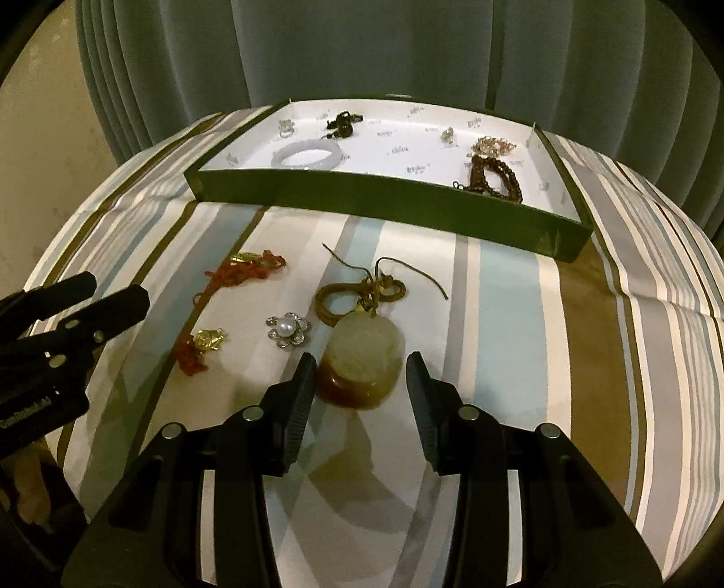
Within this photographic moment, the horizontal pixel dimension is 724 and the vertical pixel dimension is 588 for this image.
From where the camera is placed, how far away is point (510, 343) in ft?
0.429

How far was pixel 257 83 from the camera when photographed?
595 mm

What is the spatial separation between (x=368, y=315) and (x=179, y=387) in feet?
0.367

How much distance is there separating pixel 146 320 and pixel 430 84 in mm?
707

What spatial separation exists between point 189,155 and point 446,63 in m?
0.573

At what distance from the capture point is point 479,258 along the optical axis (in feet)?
0.541

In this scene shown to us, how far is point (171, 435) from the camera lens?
60mm

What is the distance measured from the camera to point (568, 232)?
14.0cm

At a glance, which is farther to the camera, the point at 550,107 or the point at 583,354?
the point at 550,107

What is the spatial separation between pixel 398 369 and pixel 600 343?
0.128 meters

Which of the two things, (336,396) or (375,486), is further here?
(336,396)

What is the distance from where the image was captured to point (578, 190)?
0.157m

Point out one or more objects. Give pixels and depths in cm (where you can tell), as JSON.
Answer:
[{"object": "green tray", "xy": [362, 199], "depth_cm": 17.8}, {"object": "brown cord", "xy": [362, 294]}, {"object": "dark beaded bracelet", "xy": [496, 177]}, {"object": "jade pendant", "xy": [362, 362], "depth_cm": 12.1}, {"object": "white bangle", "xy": [306, 156]}, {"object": "pearl flower brooch", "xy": [288, 330], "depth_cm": 13.7}]

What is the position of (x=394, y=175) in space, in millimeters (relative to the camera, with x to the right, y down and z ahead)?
(27, -100, 224)

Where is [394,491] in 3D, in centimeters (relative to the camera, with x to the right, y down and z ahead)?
(1.3, 8.2, 9.5)

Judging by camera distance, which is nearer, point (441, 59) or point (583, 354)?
point (583, 354)

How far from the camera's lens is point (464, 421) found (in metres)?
0.072

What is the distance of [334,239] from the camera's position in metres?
0.180
